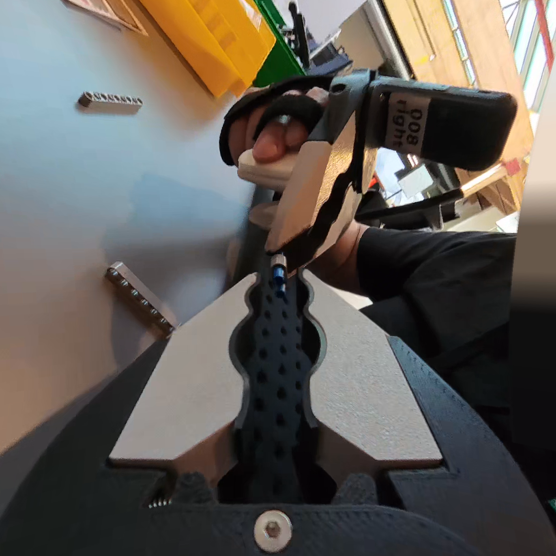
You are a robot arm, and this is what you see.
Question: How far does the camera sit from pixel [9, 80]?
Options: 21.2 cm | 13.5 cm
Answer: 21.2 cm

Question: For pixel [215, 407] and pixel [20, 461], which is farther from the camera?
Options: pixel [215, 407] | pixel [20, 461]
Answer: pixel [20, 461]

Question: Quick check: how far is pixel [20, 461] from pixel [9, 80]?
Options: 21.9 cm | 43.2 cm | 85.3 cm
Answer: 21.9 cm

